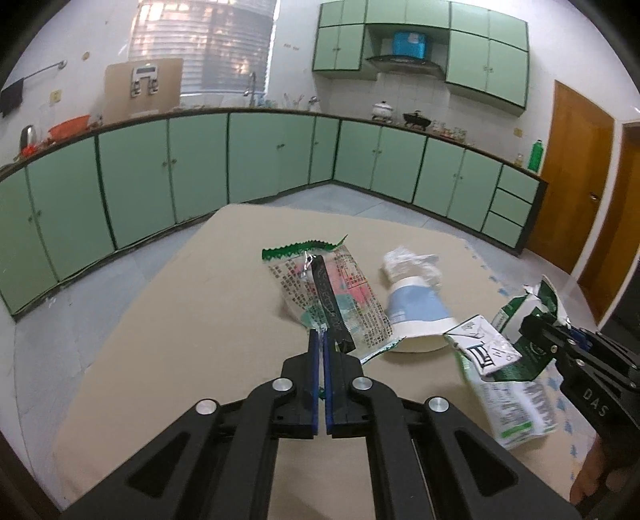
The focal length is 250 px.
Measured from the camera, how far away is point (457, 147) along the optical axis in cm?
166.9

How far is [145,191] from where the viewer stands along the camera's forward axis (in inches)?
42.56

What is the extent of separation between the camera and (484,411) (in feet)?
0.55

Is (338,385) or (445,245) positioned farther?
(445,245)

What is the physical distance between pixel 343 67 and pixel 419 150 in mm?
1268

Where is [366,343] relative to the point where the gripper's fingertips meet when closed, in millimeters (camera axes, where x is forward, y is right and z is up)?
(6, 27, -6)

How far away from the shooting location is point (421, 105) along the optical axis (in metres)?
2.04

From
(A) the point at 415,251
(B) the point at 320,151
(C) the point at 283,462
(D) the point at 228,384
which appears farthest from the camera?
(B) the point at 320,151

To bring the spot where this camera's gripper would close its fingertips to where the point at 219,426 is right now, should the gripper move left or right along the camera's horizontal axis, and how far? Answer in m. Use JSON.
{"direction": "left", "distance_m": 0.031}

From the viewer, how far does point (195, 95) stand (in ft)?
4.50

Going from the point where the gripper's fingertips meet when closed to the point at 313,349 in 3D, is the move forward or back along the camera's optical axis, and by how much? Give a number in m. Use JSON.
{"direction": "back", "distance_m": 0.029}

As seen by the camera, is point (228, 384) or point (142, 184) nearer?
point (228, 384)

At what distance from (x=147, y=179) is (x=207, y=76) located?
111.3 centimetres

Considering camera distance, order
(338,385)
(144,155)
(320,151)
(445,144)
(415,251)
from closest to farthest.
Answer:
(338,385)
(415,251)
(144,155)
(445,144)
(320,151)

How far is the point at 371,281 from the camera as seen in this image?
0.33 meters

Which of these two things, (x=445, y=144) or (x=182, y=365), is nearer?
(x=182, y=365)

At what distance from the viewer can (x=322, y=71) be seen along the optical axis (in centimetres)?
211.7

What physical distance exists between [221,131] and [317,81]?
5.856ft

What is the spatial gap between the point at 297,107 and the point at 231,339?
109.33 inches

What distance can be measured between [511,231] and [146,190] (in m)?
2.74

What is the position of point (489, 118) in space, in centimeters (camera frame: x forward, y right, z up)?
(167.7, 171.2, 156.8)

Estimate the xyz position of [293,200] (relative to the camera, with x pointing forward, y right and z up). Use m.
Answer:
(2.024, -0.238, 0.615)

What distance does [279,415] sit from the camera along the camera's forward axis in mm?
66

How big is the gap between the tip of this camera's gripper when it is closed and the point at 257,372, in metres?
0.10

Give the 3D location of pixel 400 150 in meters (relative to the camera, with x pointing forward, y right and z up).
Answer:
(1.997, 0.742, 1.132)

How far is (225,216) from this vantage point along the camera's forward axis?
1.488 ft

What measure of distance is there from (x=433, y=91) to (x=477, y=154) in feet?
3.24
